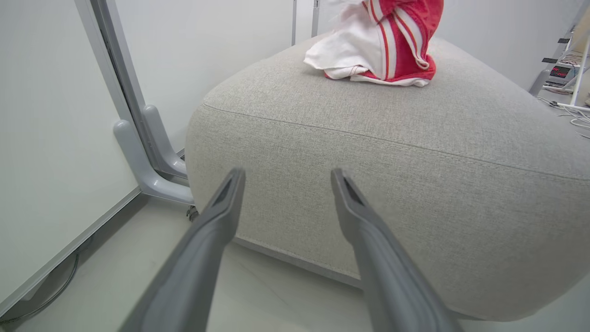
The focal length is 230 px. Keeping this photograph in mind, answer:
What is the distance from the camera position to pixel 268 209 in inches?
12.45

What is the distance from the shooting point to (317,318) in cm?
38.9

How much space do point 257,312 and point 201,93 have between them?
0.603 m

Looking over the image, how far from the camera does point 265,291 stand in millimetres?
425

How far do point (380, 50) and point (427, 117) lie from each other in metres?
0.104

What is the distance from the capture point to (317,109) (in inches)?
10.80

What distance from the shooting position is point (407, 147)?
0.235 meters

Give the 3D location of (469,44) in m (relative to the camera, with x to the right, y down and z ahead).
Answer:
(0.837, -0.545, 1.034)

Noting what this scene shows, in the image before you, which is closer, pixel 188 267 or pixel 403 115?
pixel 188 267

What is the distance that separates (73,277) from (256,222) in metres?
0.419

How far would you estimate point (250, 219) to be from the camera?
34.4cm

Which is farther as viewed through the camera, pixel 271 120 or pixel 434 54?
pixel 434 54

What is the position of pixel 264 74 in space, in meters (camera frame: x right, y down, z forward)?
(-0.046, -0.135, 0.357)

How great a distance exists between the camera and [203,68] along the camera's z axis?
67.2 cm

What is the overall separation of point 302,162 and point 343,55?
0.159 m

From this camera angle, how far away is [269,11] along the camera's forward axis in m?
0.995

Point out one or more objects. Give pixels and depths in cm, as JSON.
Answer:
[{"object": "seat", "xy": [368, 152], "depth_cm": 24.3}]

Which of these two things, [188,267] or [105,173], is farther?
[105,173]
